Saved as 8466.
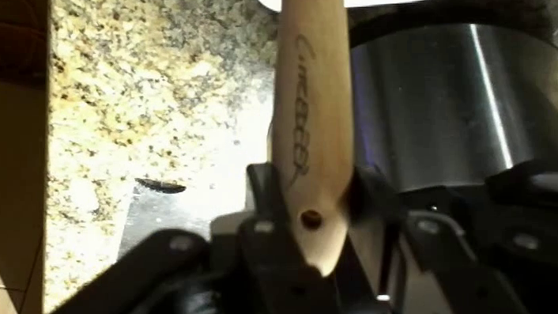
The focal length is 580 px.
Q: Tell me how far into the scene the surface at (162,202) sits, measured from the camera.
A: ~83.8 cm
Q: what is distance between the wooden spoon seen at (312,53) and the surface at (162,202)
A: ~70.3 cm
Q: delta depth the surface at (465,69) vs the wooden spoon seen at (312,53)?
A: ~23.3 cm
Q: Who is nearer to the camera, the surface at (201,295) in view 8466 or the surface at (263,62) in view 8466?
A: The surface at (201,295) in view 8466
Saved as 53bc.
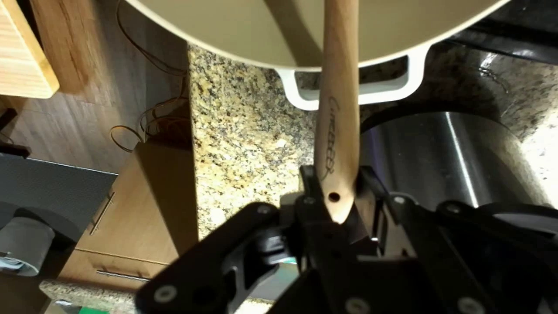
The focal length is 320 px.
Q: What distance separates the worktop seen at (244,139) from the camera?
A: ~47.0 cm
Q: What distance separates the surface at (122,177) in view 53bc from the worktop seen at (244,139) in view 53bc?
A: ~125.7 cm
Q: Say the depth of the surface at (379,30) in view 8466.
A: ~43.6 cm
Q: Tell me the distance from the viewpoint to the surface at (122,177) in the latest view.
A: ~151.0 cm
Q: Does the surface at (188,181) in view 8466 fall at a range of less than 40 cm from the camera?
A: Nope
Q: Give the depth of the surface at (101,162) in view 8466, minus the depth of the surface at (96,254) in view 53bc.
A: -62.6 cm
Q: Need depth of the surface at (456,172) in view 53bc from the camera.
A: ~30.6 cm
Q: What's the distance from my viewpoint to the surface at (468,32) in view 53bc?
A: ~26.5 cm
